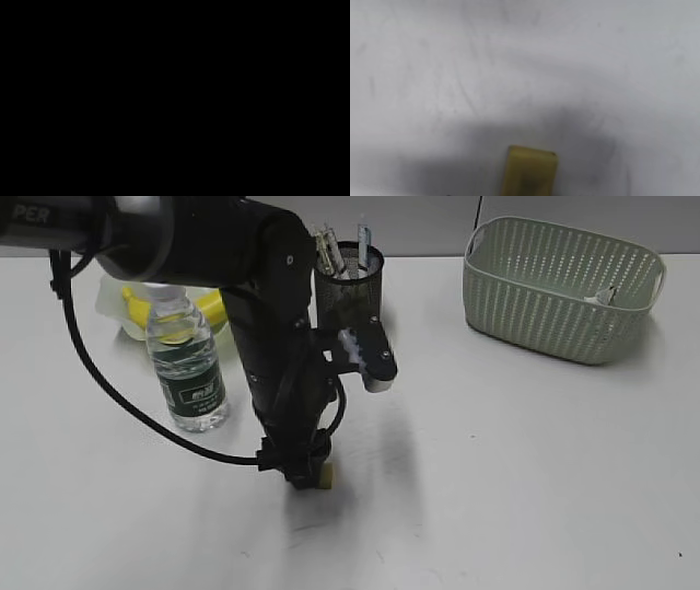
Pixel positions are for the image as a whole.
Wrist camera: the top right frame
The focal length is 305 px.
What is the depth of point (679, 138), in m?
0.136
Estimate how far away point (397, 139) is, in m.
0.134
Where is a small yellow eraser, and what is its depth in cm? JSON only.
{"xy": [529, 184], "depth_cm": 12.9}
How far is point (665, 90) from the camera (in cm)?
13.0
